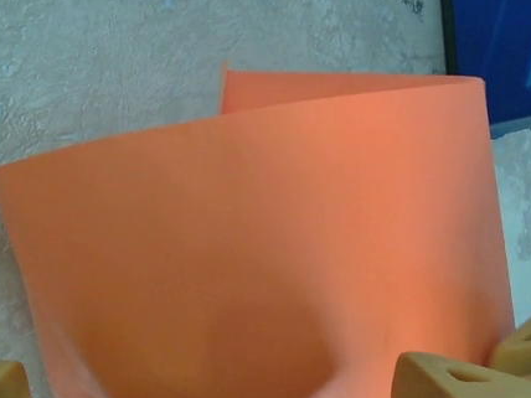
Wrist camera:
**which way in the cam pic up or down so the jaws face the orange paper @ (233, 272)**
up

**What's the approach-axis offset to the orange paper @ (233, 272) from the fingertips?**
0.008 meters

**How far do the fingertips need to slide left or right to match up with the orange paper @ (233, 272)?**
right 0.005 meters

